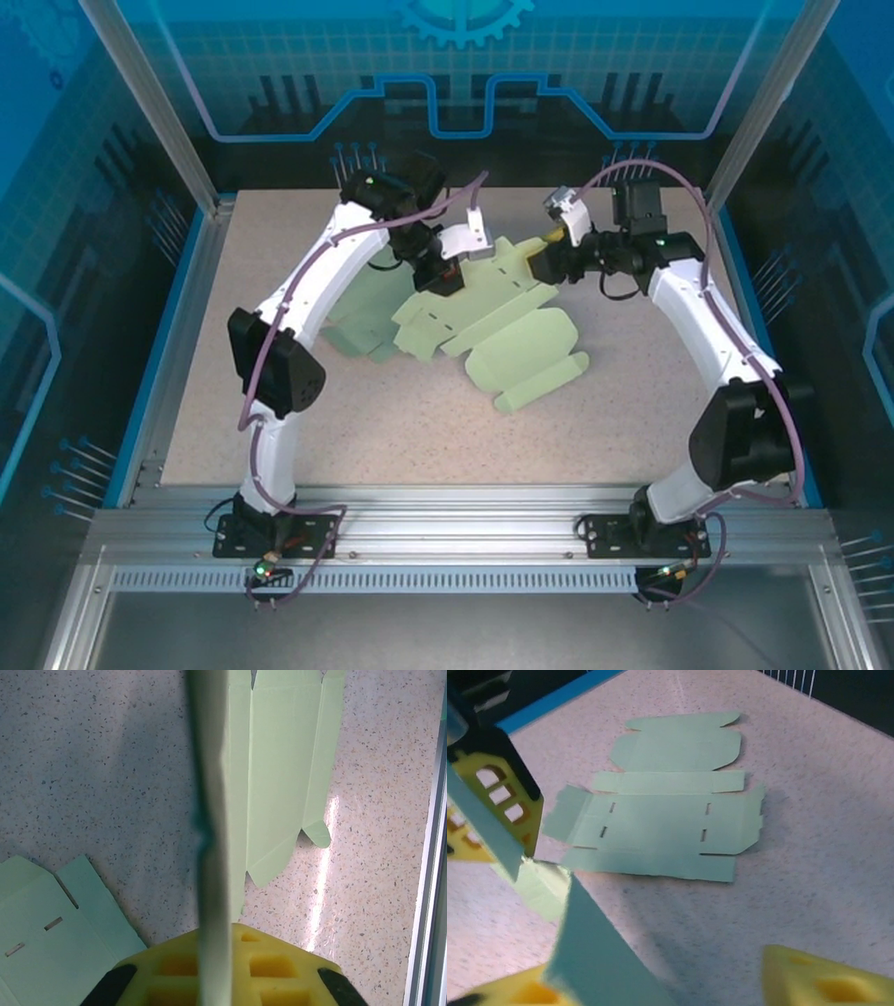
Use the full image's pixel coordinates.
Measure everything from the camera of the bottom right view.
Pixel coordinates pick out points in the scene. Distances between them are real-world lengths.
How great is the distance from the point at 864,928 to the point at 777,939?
87 millimetres

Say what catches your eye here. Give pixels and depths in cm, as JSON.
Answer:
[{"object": "spare blank", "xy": [667, 820], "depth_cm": 44.1}]

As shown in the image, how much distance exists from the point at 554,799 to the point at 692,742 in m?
0.24

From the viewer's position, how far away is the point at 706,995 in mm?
310

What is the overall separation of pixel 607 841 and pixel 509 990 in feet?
1.26

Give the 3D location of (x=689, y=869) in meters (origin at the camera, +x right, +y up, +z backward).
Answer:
(0.023, -0.040, -0.386)

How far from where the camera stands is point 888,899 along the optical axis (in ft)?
1.04

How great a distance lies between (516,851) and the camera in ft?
0.55

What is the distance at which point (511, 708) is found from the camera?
705 mm

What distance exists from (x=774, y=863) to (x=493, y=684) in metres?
0.32

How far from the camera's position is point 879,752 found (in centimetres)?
42.1

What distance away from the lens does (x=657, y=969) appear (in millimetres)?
335

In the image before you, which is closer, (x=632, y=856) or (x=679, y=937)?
(x=679, y=937)

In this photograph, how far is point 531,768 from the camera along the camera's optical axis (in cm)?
57.7

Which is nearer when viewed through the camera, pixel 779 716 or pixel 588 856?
pixel 588 856

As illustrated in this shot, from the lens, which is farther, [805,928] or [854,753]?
[854,753]

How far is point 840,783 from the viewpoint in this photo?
0.41 meters

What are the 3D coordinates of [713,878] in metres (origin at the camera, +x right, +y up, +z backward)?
(0.051, -0.048, -0.368)
